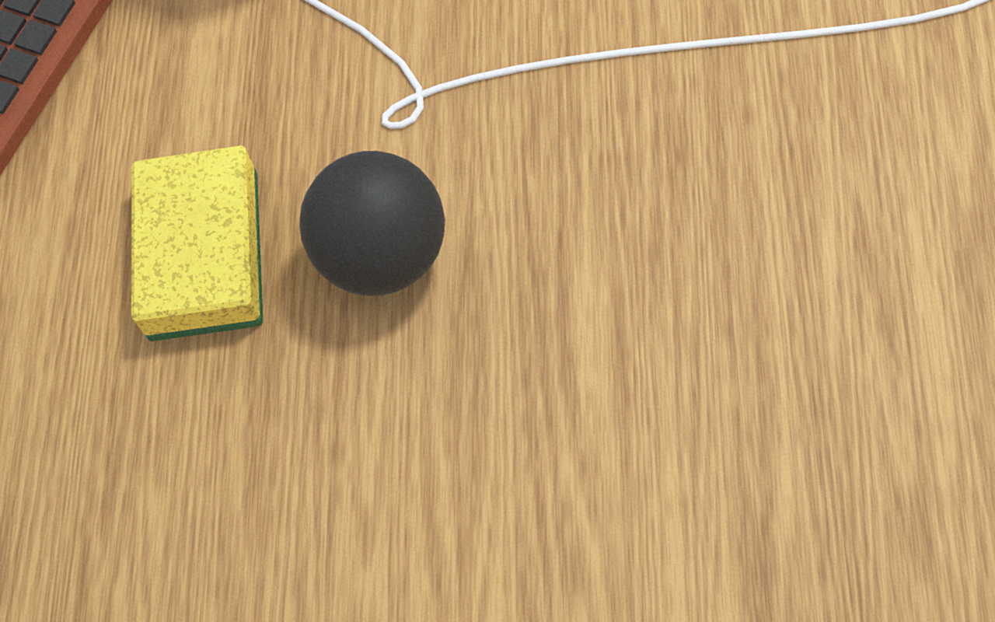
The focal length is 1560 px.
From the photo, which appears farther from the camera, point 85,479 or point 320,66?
point 320,66

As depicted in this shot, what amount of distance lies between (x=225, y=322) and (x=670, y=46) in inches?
10.16

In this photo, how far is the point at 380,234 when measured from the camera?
2.244 feet

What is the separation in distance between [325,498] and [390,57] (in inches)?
9.24

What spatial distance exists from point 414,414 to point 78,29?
282 mm

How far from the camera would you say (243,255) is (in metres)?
0.725

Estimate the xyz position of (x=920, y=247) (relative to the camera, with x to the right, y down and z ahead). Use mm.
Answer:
(195, -29, 718)

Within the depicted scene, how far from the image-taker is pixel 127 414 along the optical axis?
72.5cm

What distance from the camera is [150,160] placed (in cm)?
75.3

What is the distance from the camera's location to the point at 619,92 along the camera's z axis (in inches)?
30.37

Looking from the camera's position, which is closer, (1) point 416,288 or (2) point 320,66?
(1) point 416,288

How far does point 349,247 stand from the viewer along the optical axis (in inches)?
27.02

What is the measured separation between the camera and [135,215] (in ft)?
2.429

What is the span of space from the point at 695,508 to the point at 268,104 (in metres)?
0.301

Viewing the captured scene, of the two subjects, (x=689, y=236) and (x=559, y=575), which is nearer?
(x=559, y=575)

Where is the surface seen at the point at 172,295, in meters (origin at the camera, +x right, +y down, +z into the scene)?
(-0.150, -0.007, 0.720)

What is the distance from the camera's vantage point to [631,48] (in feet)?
2.553

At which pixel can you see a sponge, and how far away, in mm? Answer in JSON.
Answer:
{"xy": [196, 244], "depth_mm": 730}
